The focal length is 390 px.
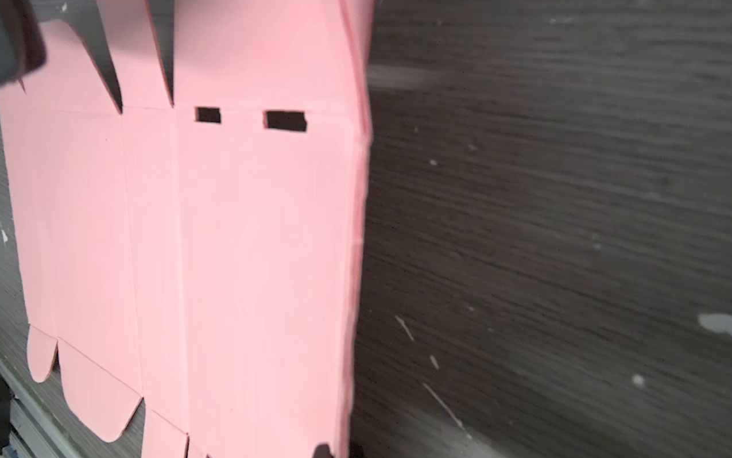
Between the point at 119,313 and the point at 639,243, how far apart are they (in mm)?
211

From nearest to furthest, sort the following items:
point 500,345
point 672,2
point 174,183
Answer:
point 672,2
point 500,345
point 174,183

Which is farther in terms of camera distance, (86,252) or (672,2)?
(86,252)

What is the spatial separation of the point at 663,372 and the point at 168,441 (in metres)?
0.194

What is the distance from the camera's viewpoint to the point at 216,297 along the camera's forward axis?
0.133 m

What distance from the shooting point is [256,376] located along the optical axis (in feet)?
0.415

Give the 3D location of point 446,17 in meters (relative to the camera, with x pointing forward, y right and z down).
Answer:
(0.115, 0.022, -0.057)

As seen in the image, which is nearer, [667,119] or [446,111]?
[667,119]

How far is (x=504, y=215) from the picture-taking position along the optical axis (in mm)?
112

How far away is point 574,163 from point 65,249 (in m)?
0.245

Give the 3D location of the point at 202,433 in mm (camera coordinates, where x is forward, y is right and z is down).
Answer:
(153, -68, 79)

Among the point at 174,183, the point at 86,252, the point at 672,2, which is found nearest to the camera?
the point at 672,2

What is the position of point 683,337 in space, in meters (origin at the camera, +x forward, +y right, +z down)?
(0.095, 0.073, 0.024)

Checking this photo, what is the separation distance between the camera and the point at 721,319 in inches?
3.62

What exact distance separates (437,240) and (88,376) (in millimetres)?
228

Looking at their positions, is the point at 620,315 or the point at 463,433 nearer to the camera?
the point at 620,315

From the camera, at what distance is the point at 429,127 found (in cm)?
11.9

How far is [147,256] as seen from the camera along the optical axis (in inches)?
6.25

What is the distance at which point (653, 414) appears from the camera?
0.098 meters

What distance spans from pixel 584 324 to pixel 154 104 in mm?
155

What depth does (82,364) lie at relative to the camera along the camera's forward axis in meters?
0.220

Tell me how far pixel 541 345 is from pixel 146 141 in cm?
15.2

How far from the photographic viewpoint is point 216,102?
0.382ft
